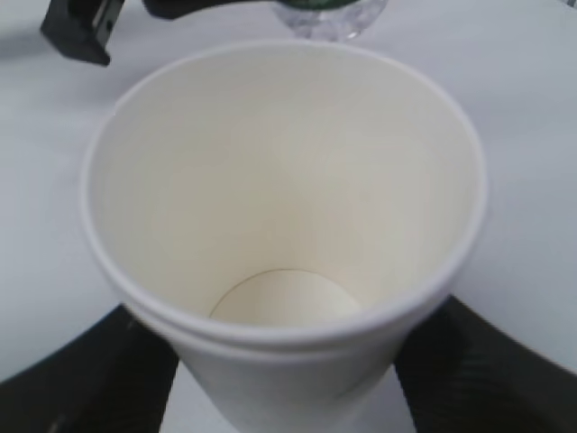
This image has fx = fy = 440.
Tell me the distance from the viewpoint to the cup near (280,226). The cup near (280,226) appears at a camera distance of 15.6 cm.
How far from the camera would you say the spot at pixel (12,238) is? The spot at pixel (12,238) is at a depth of 25.9 cm.
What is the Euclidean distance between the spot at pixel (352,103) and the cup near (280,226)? The segment joining the spot at pixel (352,103) and the cup near (280,226) has a length of 5.6 cm.
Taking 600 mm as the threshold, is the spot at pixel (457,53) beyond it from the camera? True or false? False.
